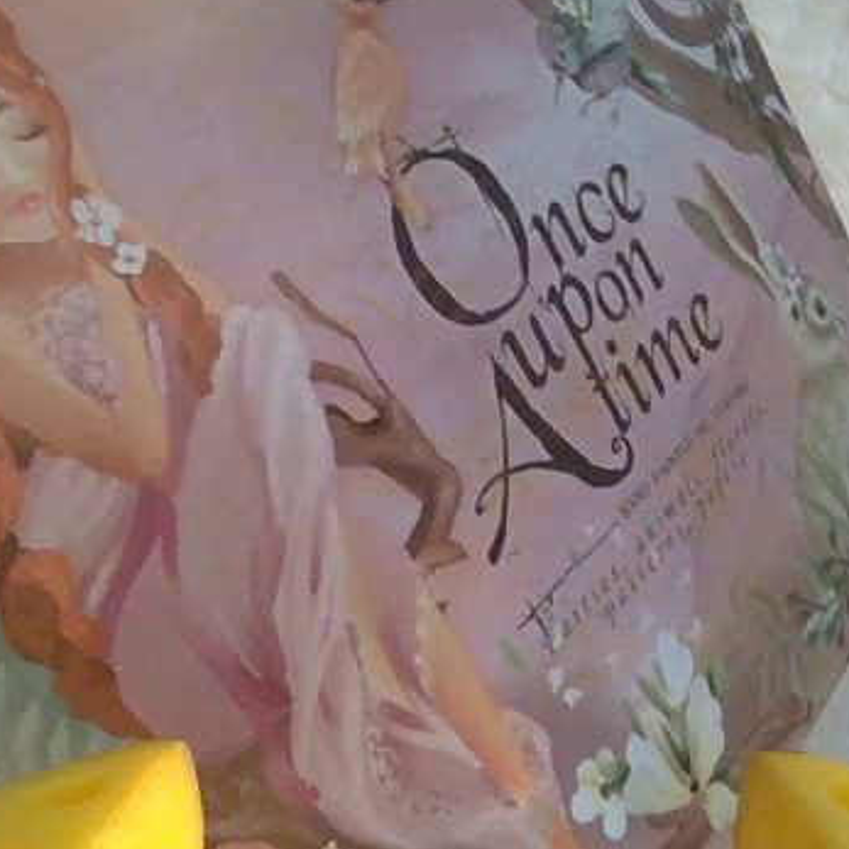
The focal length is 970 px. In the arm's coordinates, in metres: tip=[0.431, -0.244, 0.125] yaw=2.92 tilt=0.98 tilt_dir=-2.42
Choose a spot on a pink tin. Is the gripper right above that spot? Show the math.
Pink tin: at (426, 218)
Spot straight below the gripper: (320, 783)
Gap right in the image ≈ 0.011 m
Gap up in the image ≈ 0.076 m
Image right, in the arm's axes = (cos(yaw), sin(yaw)) = (cos(2.92), sin(2.92)) = (-0.976, 0.220)
Image up, in the arm's axes = (-sin(yaw), cos(yaw)) = (-0.220, -0.976)
Move = gap right · image right + gap up · image up = 0.011 · (-0.976, 0.220) + 0.076 · (-0.220, -0.976) = (-0.027, -0.072) m
New position = tip + move = (0.431, -0.244) + (-0.027, -0.072) = (0.404, -0.316) m
Distance to move = √((-0.027)² + (-0.072)²) = 0.077 m
Lined up (within 0.02 m)? 0.077 ≥ 0.02, so no
